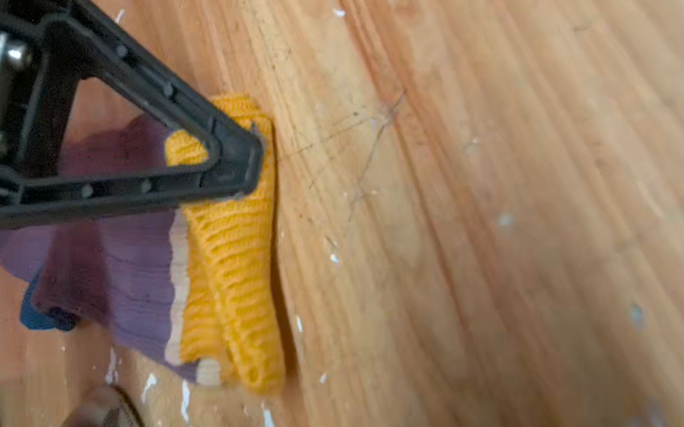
What's the depth of pixel (307, 390) in this frame? Use millimeters. Roughly is fine. Answer in JSON. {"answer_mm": 130}
What is the distance between the camera and pixel (19, 342)? Use millimeters. Roughly is fine. Answer in JSON. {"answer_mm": 270}
Can you estimate how far pixel (201, 184) is from pixel (19, 342)? Use millimeters. Roughly is fine. Answer in JSON. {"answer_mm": 250}
